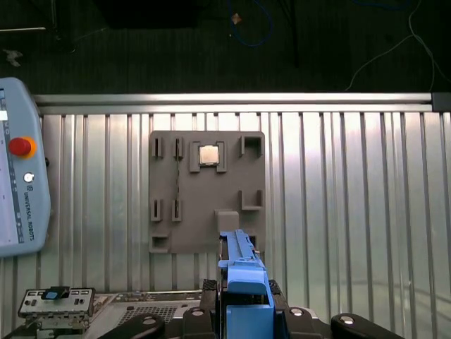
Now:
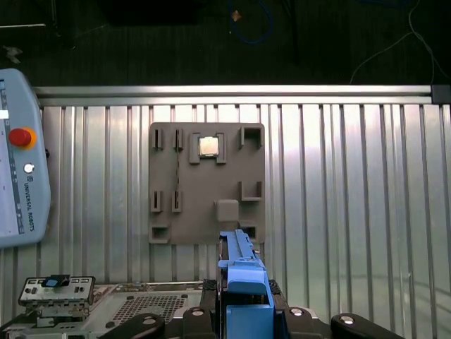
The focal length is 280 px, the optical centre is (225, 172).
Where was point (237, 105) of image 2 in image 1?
[238, 113]
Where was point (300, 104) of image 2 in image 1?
[300, 112]
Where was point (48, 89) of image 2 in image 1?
[48, 97]
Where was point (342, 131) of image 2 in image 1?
[343, 139]
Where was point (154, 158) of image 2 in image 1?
[154, 167]
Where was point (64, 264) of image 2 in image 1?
[64, 273]
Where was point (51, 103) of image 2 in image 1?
[50, 111]
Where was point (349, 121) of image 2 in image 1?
[349, 129]
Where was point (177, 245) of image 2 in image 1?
[178, 254]
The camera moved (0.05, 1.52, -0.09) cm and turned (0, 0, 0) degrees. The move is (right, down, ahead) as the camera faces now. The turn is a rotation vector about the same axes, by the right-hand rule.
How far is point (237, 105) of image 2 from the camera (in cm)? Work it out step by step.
In image 1: (238, 113)
Lens distortion: small
With the camera's turn undone = (238, 113) rotated by (0, 0, 0) degrees = (238, 113)
Parallax in y = 113 − 105 = 8 px, too small to triangulate
Depth ≈ 52.2 cm
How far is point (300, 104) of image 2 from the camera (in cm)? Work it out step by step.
In image 1: (300, 112)
Lens distortion: small
With the camera's turn undone = (300, 112) rotated by (0, 0, 0) degrees = (300, 112)
Parallax in y = 112 − 104 = 8 px, too small to triangulate
Depth ≈ 52.8 cm
